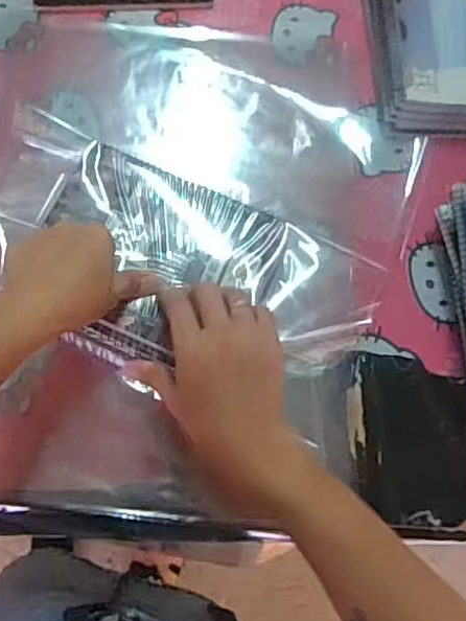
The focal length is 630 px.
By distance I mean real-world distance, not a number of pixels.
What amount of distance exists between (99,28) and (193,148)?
173 millimetres

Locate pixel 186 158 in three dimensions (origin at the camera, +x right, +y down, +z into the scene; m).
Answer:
(-0.047, -0.155, 0.630)

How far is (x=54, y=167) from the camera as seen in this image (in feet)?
1.97

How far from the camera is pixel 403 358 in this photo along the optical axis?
59.6cm

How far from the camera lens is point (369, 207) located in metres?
0.63

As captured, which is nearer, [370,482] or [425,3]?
[370,482]

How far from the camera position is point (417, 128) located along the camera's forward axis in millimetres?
626

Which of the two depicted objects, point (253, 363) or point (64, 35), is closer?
point (253, 363)

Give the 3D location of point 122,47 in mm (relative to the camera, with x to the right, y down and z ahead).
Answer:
(-117, -280, 641)

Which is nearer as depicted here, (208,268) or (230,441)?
(230,441)

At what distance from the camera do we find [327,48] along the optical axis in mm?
675

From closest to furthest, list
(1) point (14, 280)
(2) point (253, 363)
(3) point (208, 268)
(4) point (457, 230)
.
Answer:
1. (1) point (14, 280)
2. (2) point (253, 363)
3. (3) point (208, 268)
4. (4) point (457, 230)

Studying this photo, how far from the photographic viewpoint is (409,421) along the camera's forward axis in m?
0.58

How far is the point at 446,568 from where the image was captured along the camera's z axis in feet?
4.51

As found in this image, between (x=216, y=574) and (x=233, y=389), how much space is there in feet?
3.40

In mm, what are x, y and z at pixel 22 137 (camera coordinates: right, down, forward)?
(-209, -172, 596)

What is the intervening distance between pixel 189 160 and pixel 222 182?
0.135 ft

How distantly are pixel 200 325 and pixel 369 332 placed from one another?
196 mm

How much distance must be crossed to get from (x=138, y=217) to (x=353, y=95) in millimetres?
283

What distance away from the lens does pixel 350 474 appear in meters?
0.56

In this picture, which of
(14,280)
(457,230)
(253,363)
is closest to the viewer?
(14,280)

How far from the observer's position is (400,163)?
637mm

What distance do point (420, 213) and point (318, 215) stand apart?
97 mm
